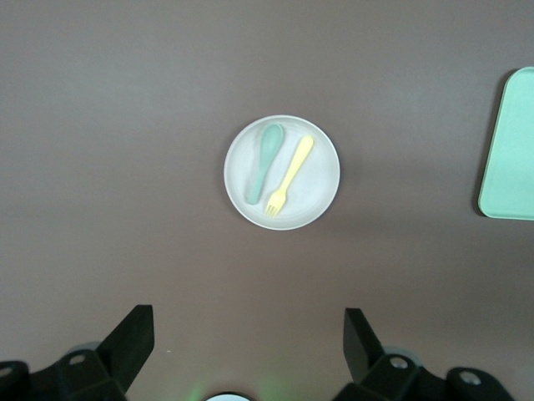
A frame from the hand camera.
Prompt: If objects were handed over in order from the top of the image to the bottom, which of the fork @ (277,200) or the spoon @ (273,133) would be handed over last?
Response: The fork.

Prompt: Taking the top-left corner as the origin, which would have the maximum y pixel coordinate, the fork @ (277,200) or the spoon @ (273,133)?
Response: The fork.

